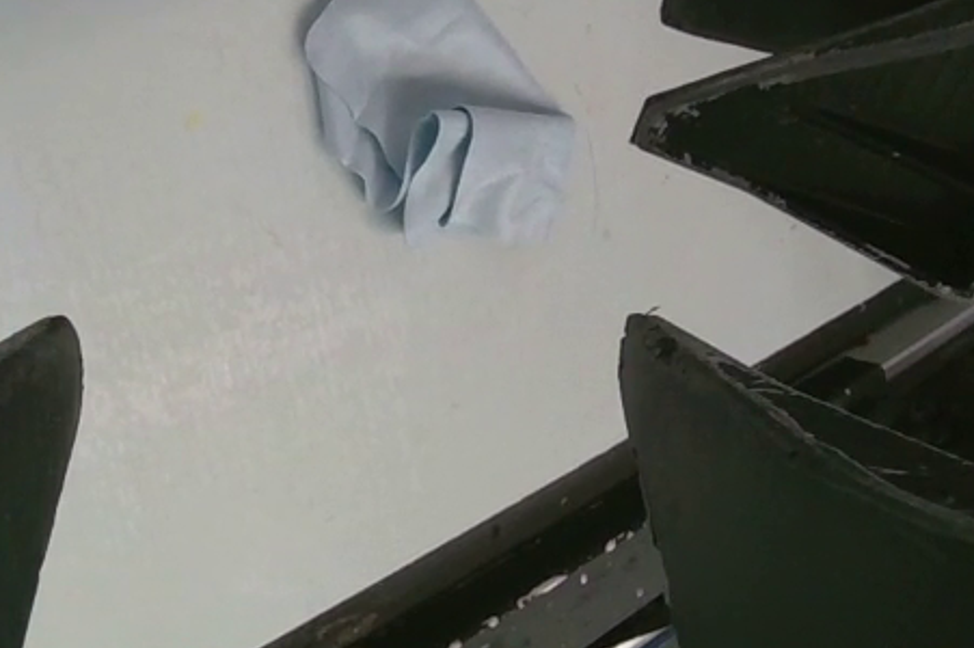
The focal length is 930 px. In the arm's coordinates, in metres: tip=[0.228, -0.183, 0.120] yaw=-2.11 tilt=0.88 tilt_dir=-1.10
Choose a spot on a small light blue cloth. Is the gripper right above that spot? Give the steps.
Small light blue cloth: pixel (445, 126)
Where the gripper would land: (118, 234)
Gap right in the picture ≈ 0.104 m
Gap up in the picture ≈ 0.025 m
Picture right, in the arm's axes = (cos(yaw), sin(yaw)) = (cos(-2.11), sin(-2.11)) = (-0.513, -0.858)
Picture up, in the arm's axes = (-sin(yaw), cos(yaw)) = (0.858, -0.513)
Move = gap right × picture right + gap up × picture up = 0.104 × (-0.513, -0.858) + 0.025 × (0.858, -0.513) = (-0.032, -0.102) m
Goal = tip + move = (0.228, -0.183) + (-0.032, -0.102) = (0.196, -0.285) m
Distance to move = √((-0.032)² + (-0.102)²) = 0.107 m
Lined up (within 0.02 m)? 0.107 ≥ 0.02, so no
